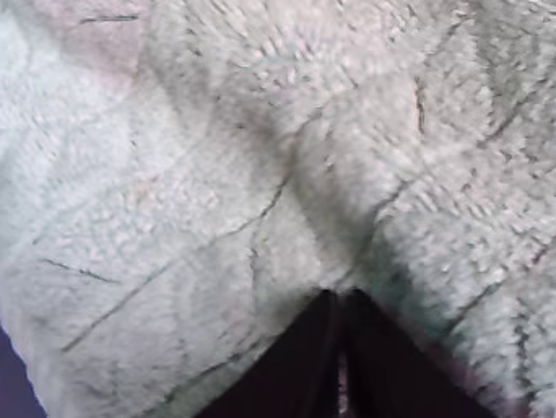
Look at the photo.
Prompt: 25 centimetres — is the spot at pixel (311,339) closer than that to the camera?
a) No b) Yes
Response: b)

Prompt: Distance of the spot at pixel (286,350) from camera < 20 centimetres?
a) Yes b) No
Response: a)

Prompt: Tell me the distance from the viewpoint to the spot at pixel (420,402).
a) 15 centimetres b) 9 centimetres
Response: b)

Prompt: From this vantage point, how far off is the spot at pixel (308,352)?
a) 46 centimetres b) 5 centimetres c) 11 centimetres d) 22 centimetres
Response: c)

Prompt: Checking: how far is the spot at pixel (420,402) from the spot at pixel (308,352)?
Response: 2 centimetres

